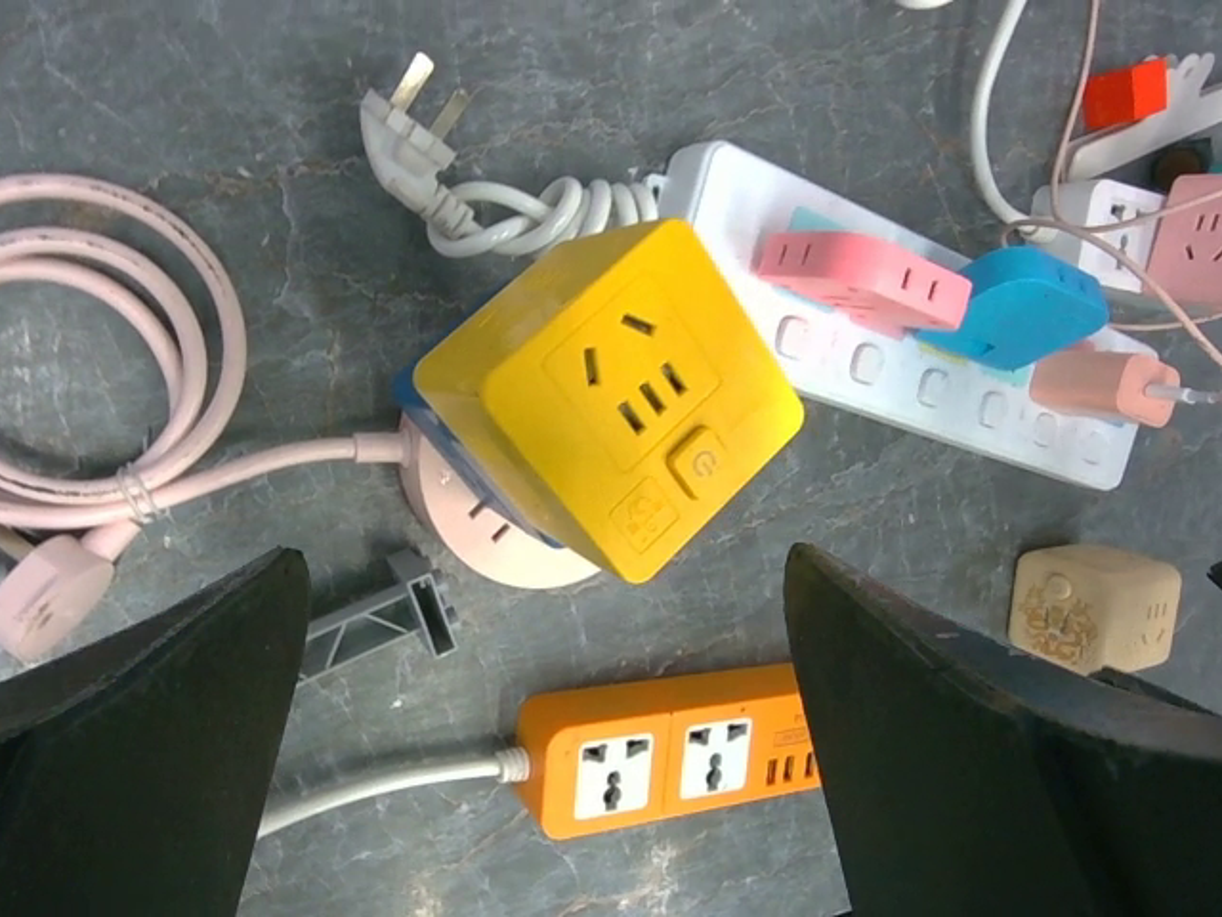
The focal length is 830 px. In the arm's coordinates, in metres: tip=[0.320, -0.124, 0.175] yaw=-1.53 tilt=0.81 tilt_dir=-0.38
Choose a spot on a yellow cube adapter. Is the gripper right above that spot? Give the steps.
Yellow cube adapter: at (610, 392)
Going straight down, the gripper lands at: (373, 453)
Gap right in the image ≈ 0.023 m
Gap up in the image ≈ 0.029 m
Image right, in the arm's axes = (cos(yaw), sin(yaw)) = (cos(-1.53), sin(-1.53)) = (0.041, -0.999)
Image up, in the arm's axes = (-sin(yaw), cos(yaw)) = (0.999, 0.041)
Move = gap right × image right + gap up × image up = 0.023 × (0.041, -0.999) + 0.029 × (0.999, 0.041) = (0.030, -0.022) m
Target = tip + move = (0.320, -0.124) + (0.030, -0.022) = (0.350, -0.146) m
Distance to move = √(0.030² + (-0.022)²) = 0.037 m
Lined up (within 0.02 m)? 0.037 ≥ 0.02, so no
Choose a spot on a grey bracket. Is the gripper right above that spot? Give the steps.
Grey bracket: at (380, 621)
Going straight down, the gripper lands at: (373, 453)
Gap right in the image ≈ 0.001 m
Gap up in the image ≈ -0.061 m
Image right, in the arm's axes = (cos(yaw), sin(yaw)) = (cos(-1.53), sin(-1.53)) = (0.041, -0.999)
Image up, in the arm's axes = (-sin(yaw), cos(yaw)) = (0.999, 0.041)
Move = gap right × image right + gap up × image up = 0.001 × (0.041, -0.999) + (-0.061) × (0.999, 0.041) = (-0.061, -0.004) m
Target = tip + move = (0.320, -0.124) + (-0.061, -0.004) = (0.259, -0.128) m
Distance to move = √((-0.061)² + (-0.004)²) = 0.061 m
Lined up (within 0.02 m)? 0.061 ≥ 0.02, so no
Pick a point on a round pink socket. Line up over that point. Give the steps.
Round pink socket: at (495, 545)
Going straight down, the gripper lands at: (373, 453)
Gap right in the image ≈ 0.040 m
Gap up in the image ≈ -0.035 m
Image right, in the arm's axes = (cos(yaw), sin(yaw)) = (cos(-1.53), sin(-1.53)) = (0.041, -0.999)
Image up, in the arm's axes = (-sin(yaw), cos(yaw)) = (0.999, 0.041)
Move = gap right × image right + gap up × image up = 0.040 × (0.041, -0.999) + (-0.035) × (0.999, 0.041) = (-0.033, -0.041) m
Target = tip + move = (0.320, -0.124) + (-0.033, -0.041) = (0.287, -0.165) m
Distance to move = √((-0.033)² + (-0.041)²) = 0.053 m
Already lined up (within 0.02 m)? 0.053 ≥ 0.02, so no
